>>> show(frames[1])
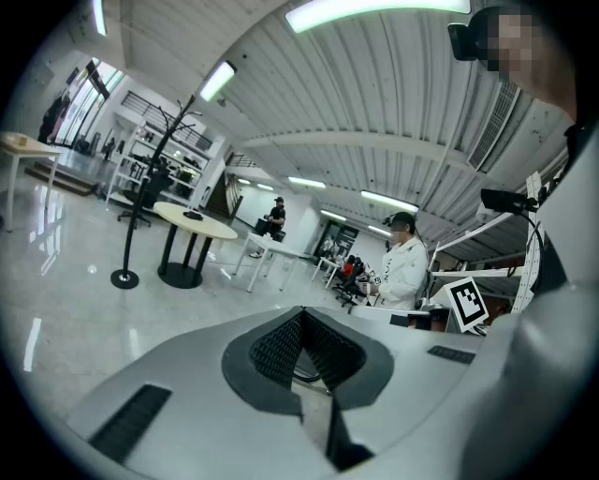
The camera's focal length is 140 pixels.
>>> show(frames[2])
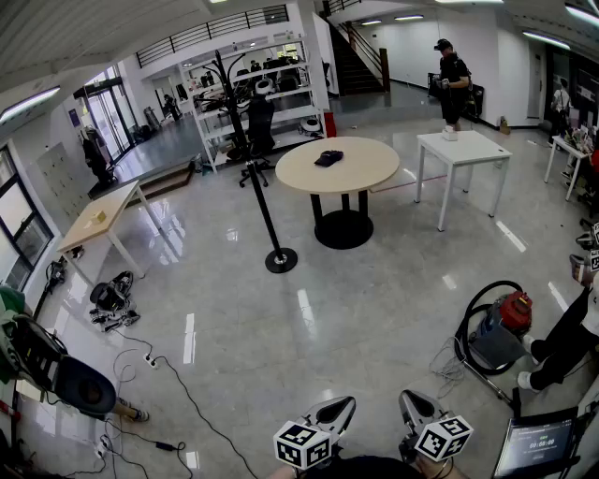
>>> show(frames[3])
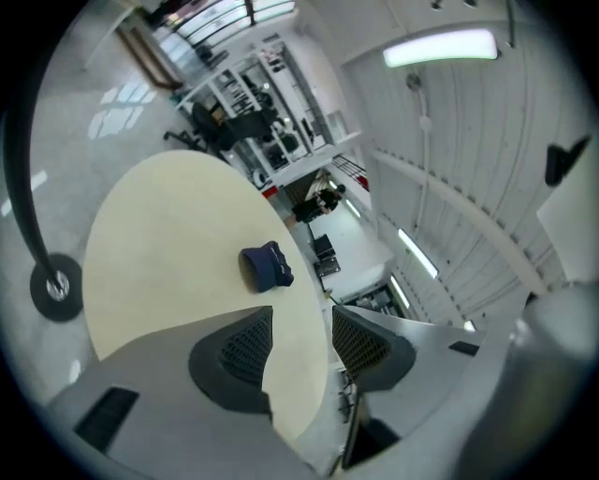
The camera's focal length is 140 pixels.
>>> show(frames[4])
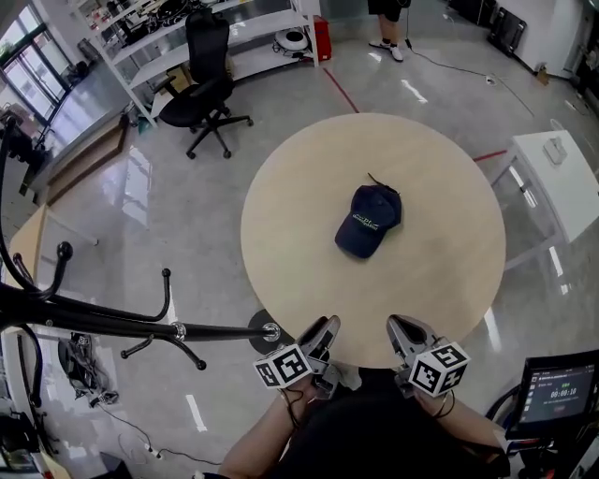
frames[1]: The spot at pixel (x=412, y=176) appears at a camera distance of 2.04 m.
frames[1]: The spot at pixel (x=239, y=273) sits 2.39 m from the camera.
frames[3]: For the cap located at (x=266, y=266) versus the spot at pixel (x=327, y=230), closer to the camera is the cap located at (x=266, y=266).
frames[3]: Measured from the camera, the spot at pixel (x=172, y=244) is 0.19 m away.
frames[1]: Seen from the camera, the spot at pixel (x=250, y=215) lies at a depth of 6.40 m.
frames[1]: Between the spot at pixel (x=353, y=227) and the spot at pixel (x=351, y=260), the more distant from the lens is the spot at pixel (x=353, y=227).
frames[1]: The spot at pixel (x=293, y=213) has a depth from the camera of 5.93 m.
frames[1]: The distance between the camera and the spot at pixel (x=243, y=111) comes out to 2.26 m.
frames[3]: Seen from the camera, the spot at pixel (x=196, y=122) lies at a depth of 0.93 m.
